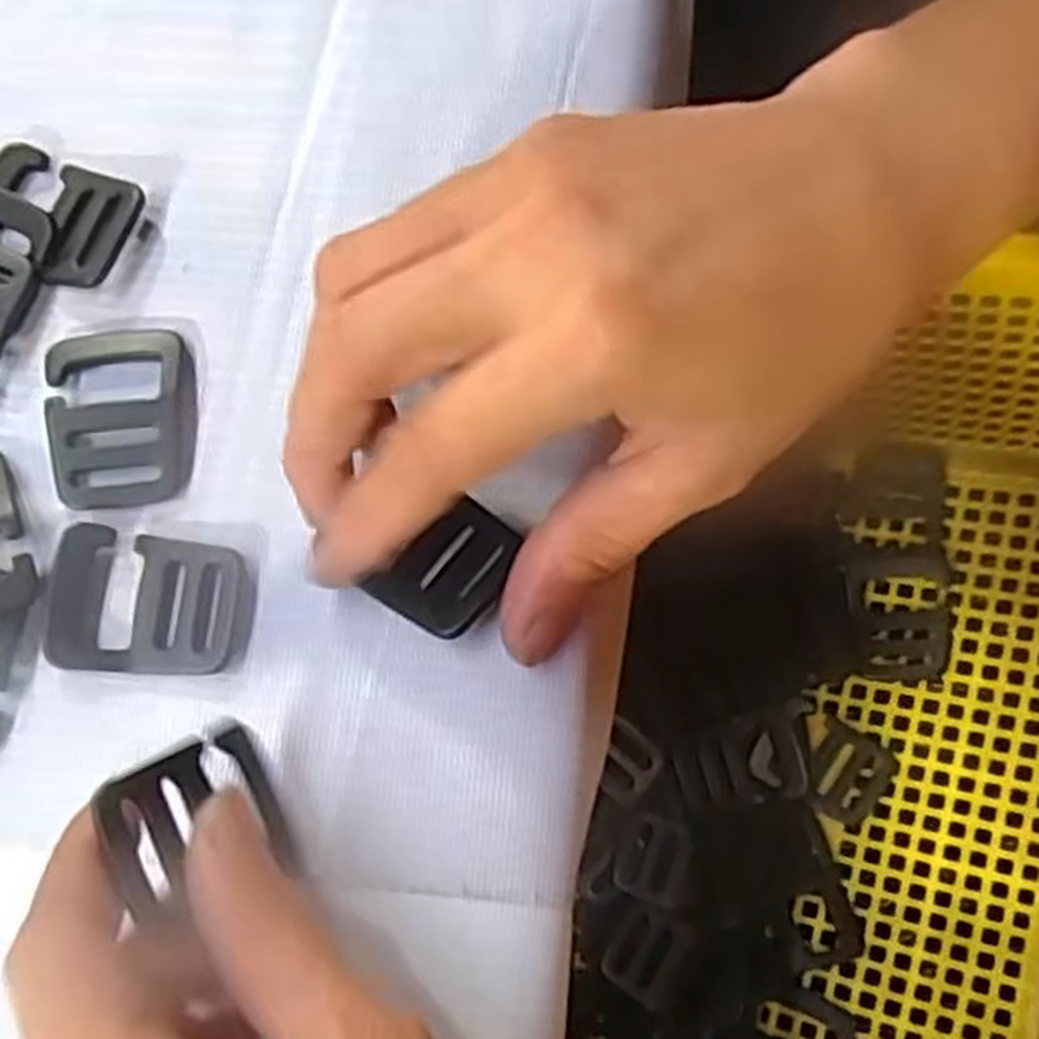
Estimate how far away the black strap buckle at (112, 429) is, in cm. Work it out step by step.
Edges: (121, 329), (121, 509)
Real size: about 4.2 cm
Apparent size = 509 - 329 = 180 px
Focal length: about 1080 px
Depth = focal length * real size / apparent size = 1080 * 4.2 / 180 = 25.2 cm
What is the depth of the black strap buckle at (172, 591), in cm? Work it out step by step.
Edges: (48, 599), (254, 599)
Real size: about 4.6 cm
Apparent size = 254 - 48 = 206 px
Depth = focal length * real size / apparent size = 1080 * 4.6 / 206 = 24.1 cm
